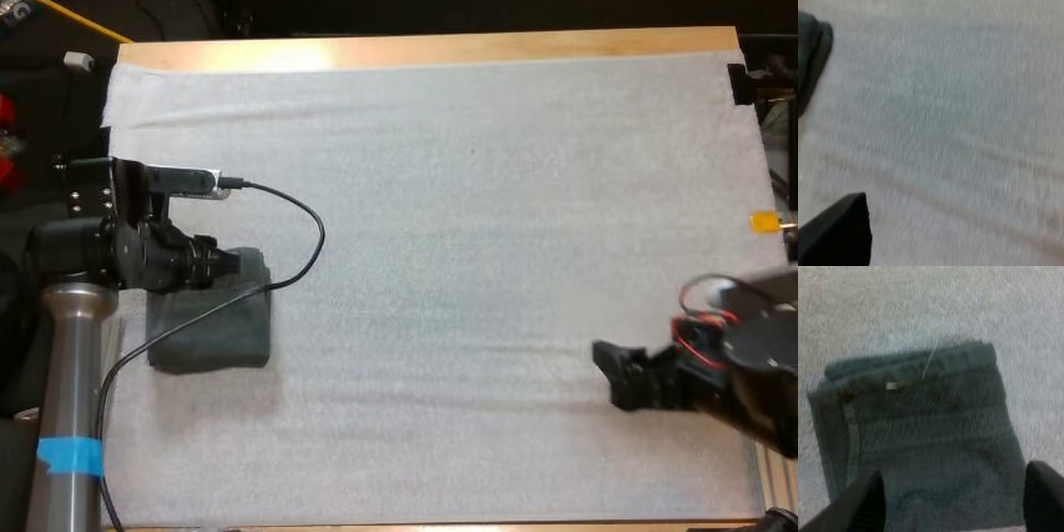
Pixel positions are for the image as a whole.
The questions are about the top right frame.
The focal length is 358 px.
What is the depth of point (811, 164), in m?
0.51
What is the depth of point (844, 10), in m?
0.61
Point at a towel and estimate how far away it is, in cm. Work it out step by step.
Pixel: (798, 57)
Edges: (805, 12), (805, 108)
Span in the image = 108 − 12 = 96 px
Real span ≈ 14.7 cm
Distance from the camera = focal length × real span / span in the image = 358 × 14.7 / 96 = 54.8 cm
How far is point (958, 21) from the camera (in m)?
0.53
